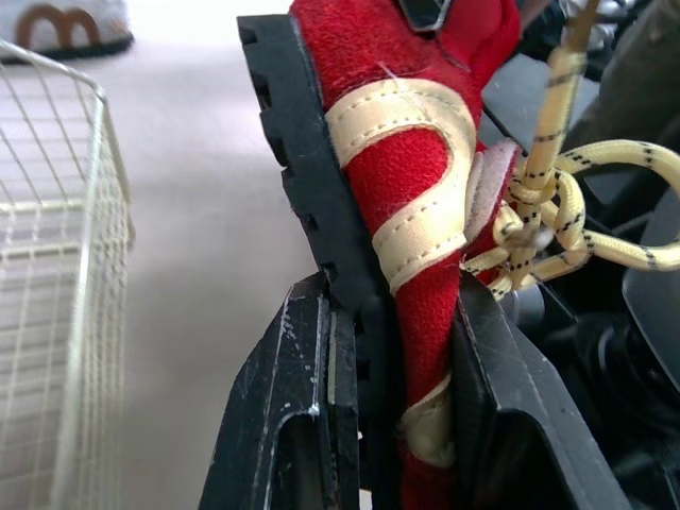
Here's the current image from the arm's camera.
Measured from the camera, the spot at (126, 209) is 25.2 cm away.
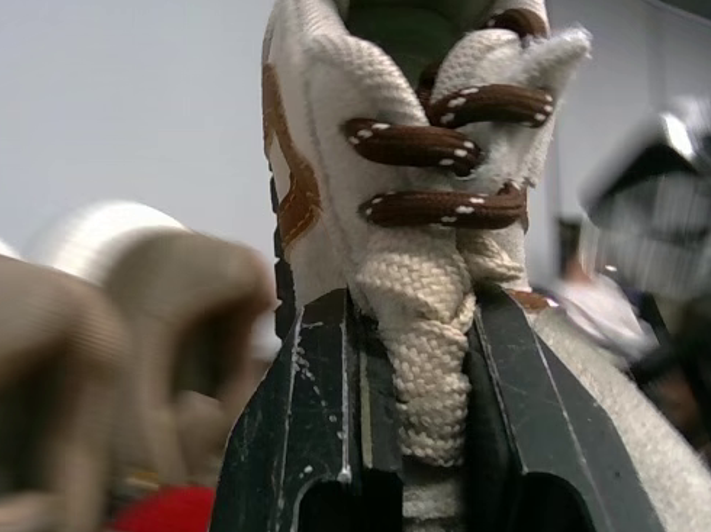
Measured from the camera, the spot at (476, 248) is 7.8 cm away.
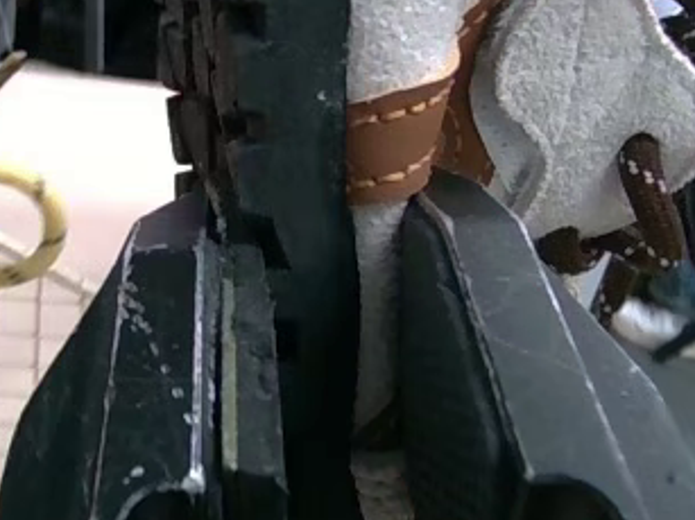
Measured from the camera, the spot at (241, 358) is 6.8 cm away.
